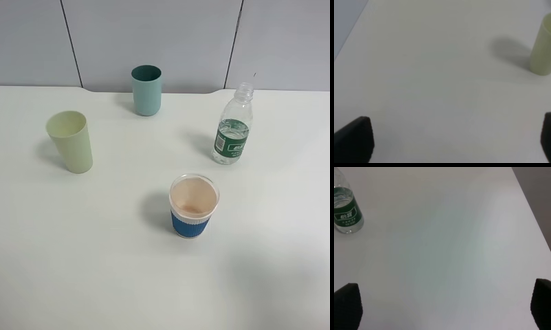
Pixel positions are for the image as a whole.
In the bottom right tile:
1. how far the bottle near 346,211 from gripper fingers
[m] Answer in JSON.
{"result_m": 0.337}
